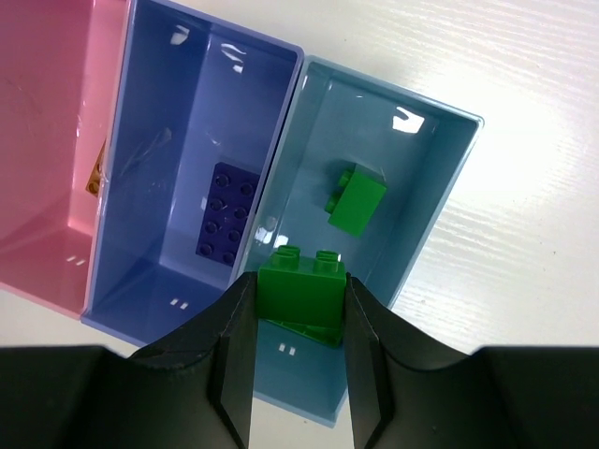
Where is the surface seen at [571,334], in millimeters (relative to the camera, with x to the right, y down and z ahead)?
(168, 67, 231)

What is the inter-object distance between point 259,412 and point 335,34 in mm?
276

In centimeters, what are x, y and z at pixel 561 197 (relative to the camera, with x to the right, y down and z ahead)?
(14.5, -1.8, 20.8)

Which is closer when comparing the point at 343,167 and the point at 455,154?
the point at 455,154

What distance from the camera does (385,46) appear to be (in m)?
0.200

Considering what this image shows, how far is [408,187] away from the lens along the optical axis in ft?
0.709

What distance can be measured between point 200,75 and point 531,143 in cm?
19.3

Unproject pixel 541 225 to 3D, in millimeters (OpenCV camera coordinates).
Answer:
(138, -2, 214)

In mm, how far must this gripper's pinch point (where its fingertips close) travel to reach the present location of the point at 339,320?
25

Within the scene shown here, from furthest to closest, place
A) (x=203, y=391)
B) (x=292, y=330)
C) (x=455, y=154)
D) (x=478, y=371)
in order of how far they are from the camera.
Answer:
(x=292, y=330) > (x=455, y=154) > (x=203, y=391) > (x=478, y=371)

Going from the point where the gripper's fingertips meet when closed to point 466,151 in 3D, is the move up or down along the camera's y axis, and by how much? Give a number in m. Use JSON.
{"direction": "up", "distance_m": 0.052}

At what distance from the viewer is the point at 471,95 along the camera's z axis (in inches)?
7.87

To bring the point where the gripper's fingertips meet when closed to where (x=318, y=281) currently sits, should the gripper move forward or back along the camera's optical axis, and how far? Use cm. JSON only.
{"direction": "back", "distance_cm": 1.9}

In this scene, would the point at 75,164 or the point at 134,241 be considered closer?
the point at 134,241

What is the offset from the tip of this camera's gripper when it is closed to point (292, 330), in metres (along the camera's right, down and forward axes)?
(-0.006, 0.046, 0.096)

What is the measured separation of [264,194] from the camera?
16.0 cm

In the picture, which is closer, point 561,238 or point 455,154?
point 455,154

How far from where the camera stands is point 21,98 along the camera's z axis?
0.196 m

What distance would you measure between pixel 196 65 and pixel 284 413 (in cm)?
25.7

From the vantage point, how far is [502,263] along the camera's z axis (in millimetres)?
225

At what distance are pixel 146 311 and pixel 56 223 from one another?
0.103m

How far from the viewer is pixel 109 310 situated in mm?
206

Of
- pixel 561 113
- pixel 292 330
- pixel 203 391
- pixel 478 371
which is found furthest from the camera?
pixel 292 330

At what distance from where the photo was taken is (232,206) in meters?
0.232

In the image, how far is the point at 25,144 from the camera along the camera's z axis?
0.687ft

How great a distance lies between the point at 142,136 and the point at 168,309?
10.2 centimetres

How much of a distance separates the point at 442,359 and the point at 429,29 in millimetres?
186
